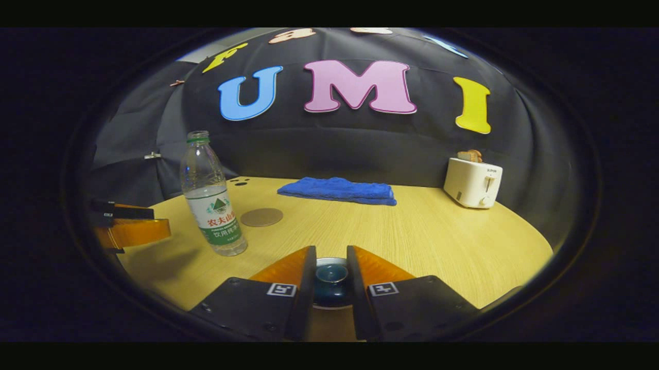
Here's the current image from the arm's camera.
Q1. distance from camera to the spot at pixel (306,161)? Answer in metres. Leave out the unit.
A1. 0.628

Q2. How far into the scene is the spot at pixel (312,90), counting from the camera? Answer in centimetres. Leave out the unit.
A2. 49.0

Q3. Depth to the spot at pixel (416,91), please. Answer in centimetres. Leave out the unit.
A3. 41.9

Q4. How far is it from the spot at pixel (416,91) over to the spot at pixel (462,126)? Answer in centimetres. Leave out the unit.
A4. 22.5

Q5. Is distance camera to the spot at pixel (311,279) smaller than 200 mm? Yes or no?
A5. yes

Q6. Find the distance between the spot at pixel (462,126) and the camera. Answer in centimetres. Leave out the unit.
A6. 41.9

